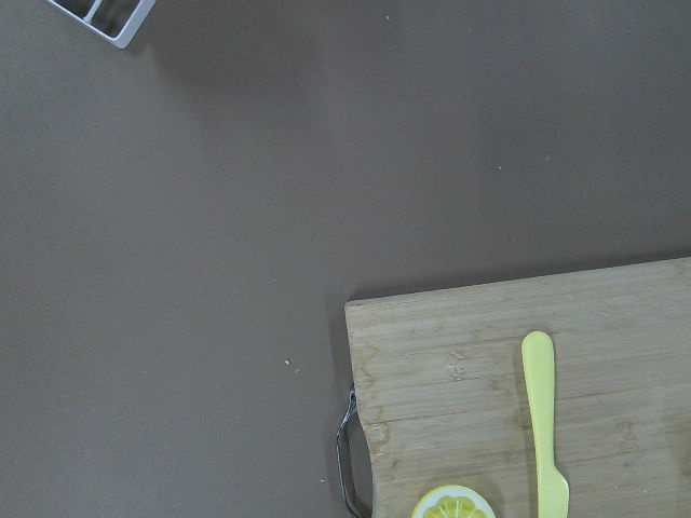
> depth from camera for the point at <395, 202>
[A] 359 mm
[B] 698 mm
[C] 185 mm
A
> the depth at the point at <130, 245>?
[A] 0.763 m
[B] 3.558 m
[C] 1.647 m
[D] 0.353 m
D
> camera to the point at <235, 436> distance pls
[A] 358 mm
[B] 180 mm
A
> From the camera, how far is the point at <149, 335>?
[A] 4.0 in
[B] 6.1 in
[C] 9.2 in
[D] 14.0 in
D
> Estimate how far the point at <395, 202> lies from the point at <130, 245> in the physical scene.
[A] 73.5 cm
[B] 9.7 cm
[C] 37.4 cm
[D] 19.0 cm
D
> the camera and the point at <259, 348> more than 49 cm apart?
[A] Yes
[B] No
B
